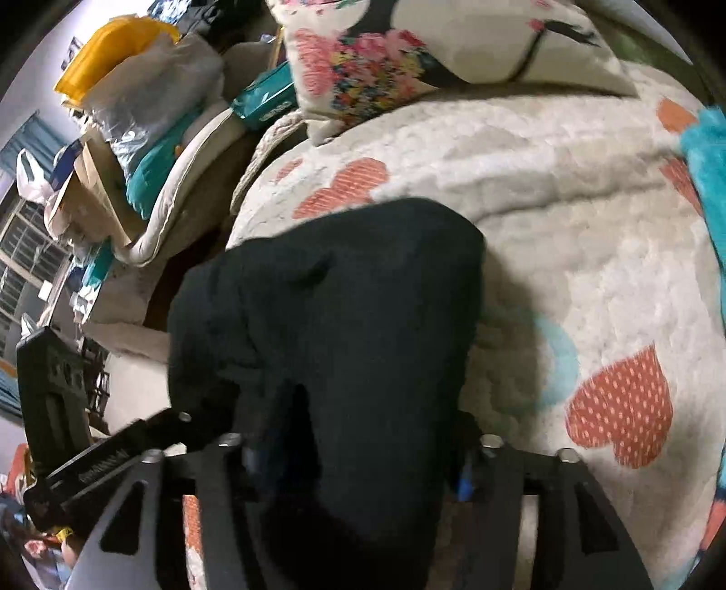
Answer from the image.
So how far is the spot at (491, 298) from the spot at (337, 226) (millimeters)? Approximately 87 millimeters.
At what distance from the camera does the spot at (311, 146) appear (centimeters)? I'd say 30.9 centimeters.
